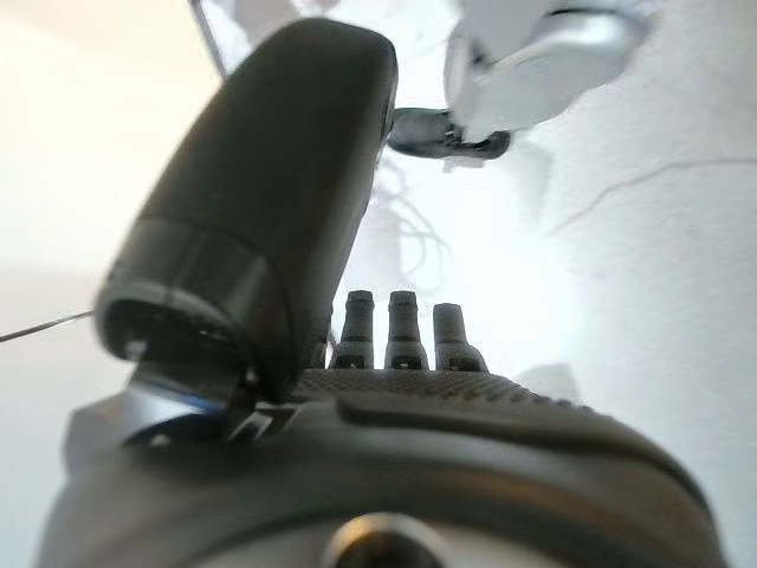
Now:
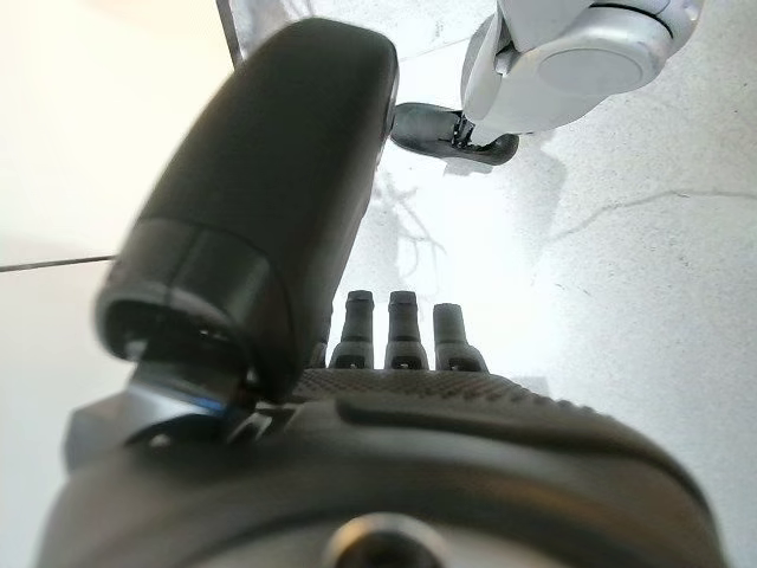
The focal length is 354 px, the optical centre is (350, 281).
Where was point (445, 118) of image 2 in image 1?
[436, 121]
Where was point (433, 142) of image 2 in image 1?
[427, 144]
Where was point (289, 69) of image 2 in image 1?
on the gripper
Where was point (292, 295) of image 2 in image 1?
on the gripper
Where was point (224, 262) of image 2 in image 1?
on the gripper
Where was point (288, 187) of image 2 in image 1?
on the gripper
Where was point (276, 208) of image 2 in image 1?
on the gripper
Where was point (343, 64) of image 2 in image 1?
on the gripper
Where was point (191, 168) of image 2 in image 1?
on the gripper
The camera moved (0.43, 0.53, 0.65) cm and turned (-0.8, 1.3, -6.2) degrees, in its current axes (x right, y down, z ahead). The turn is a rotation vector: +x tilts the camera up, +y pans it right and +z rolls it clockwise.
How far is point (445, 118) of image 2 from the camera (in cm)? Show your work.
Same point in image 1: (436, 121)
Lens distortion: small
Corrected for the turn = (436, 121) rotated by (0.8, -1.3, 6.2) degrees = (445, 126)
Disparity in y = 126 − 118 = 8 px, too small to triangulate
Depth ≈ 51.3 cm
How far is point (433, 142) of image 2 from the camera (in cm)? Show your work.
Same point in image 1: (427, 144)
Lens distortion: small
Corrected for the turn = (427, 144) rotated by (0.8, -1.3, 6.2) degrees = (434, 148)
Disparity in y = 148 − 142 = 6 px, too small to triangulate
Depth ≈ 52.6 cm
